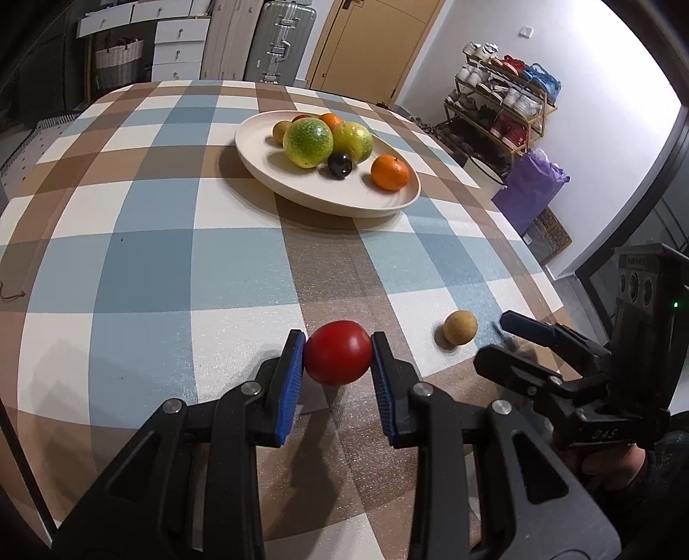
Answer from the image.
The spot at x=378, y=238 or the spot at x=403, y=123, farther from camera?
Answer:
the spot at x=403, y=123
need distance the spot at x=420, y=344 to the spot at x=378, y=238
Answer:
97 mm
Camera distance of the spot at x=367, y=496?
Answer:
99 mm
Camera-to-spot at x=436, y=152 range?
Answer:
460 mm
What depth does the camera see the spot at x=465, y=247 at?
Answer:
270 mm
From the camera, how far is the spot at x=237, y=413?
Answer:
66 mm
